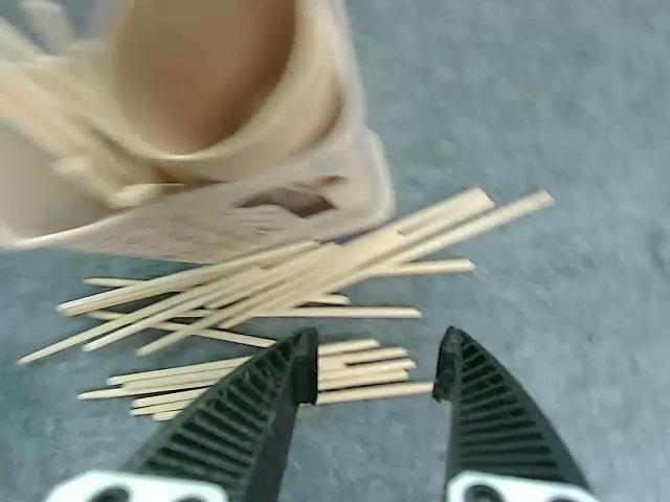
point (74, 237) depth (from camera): 18.3 centimeters
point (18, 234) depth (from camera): 18.0 centimeters
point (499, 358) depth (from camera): 28.5 centimeters
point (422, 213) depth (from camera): 29.9 centimeters
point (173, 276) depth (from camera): 32.1 centimeters
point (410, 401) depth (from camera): 29.3 centimeters
